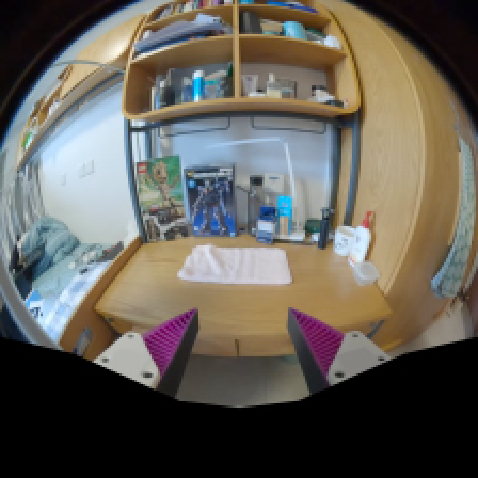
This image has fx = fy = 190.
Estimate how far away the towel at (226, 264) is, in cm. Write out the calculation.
Real span ≈ 35.6 cm
Endpoints: (185, 262), (289, 268)
Span in the image = √((289 - 185)² + (268 - 262)²) = 104 px
Depth = focal length × real span / span in the image = 190 × 35.6 / 104 = 65.0 cm
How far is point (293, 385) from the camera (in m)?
0.792
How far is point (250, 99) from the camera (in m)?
0.456
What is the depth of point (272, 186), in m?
0.812
